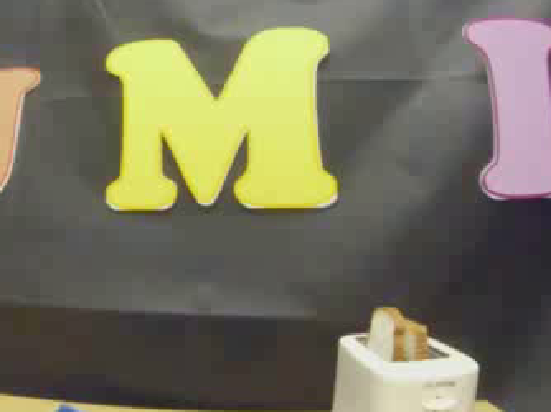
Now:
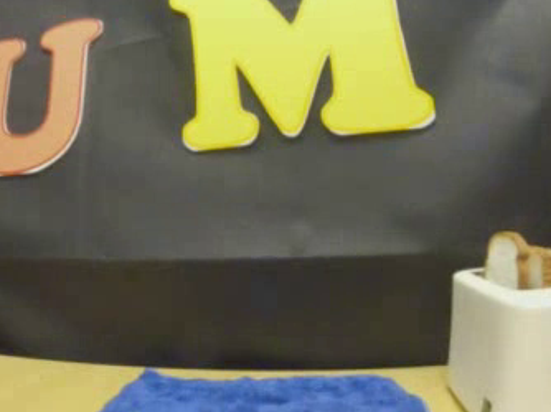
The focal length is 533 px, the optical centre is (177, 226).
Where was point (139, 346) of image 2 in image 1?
[53, 381]
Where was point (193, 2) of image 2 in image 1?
[128, 67]
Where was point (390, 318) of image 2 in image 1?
[284, 370]
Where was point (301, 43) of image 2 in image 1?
[222, 118]
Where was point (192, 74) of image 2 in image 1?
[119, 137]
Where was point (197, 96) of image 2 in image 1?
[122, 158]
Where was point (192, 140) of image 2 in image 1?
[114, 200]
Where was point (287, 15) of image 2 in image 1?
[214, 90]
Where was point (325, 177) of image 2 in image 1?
[232, 244]
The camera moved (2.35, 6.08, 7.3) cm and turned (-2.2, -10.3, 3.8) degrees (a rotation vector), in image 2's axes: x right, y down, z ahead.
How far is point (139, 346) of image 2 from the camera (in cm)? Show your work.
Same point in image 1: (53, 381)
Lens distortion: too large to triangulate
Depth ~ 77.3 cm
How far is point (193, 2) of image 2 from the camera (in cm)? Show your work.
Same point in image 1: (128, 67)
Lens distortion: too large to triangulate
Depth ~ 75.6 cm
